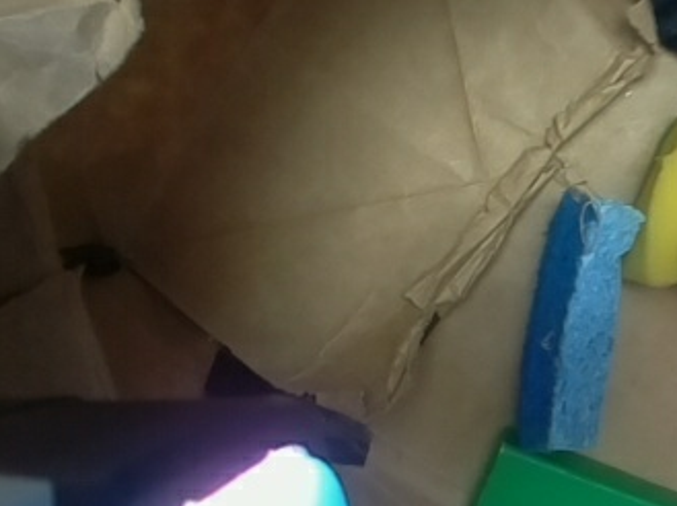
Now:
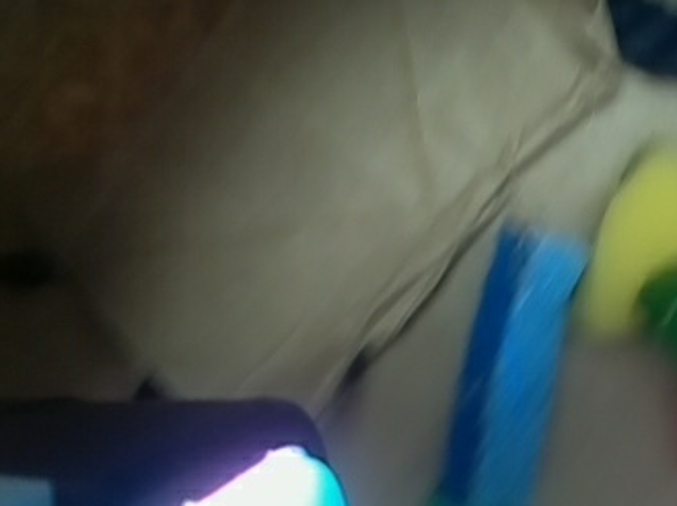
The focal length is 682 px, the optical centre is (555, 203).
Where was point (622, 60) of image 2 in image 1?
[660, 45]
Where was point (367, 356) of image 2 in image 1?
[438, 318]
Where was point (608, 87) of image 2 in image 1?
[645, 66]
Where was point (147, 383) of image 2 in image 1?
[220, 360]
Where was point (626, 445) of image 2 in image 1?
[671, 387]
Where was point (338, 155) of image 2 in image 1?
[393, 137]
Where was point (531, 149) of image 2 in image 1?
[576, 124]
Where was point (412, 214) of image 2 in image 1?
[467, 190]
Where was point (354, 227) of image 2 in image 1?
[413, 204]
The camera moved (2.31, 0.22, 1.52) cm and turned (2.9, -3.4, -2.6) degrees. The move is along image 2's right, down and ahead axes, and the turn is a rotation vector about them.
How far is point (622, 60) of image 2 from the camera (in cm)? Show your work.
In image 1: (660, 45)
Lens distortion: small
Without the rotation = (660, 45) rotated by (-2.9, 3.4, 2.6) degrees = (707, 85)
Disparity in x = 707 - 622 = 85 px
Pixels from centre = 707 - 555 = 152 px
Depth = (focal length * move right - pixels from centre * move ahead) / disparity = (682 * 2.31 - 152 * 1.52) / 85 = (1575.42 - 231.04) / 85 = 1344.38 / 85 = 15.8 cm
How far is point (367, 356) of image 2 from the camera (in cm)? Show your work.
In image 1: (438, 318)
Lens distortion: small
Without the rotation = (438, 318) rotated by (-2.9, 3.4, 2.6) degrees = (472, 348)
Disparity in x = 472 - 367 = 105 px
Pixels from centre = 472 - 555 = -83 px
Depth = (focal length * move right - pixels from centre * move ahead) / disparity = (682 * 2.31 - (-83) * 1.52) / 105 = (1575.42 - (-126.16)) / 105 = 1701.58 / 105 = 16.2 cm
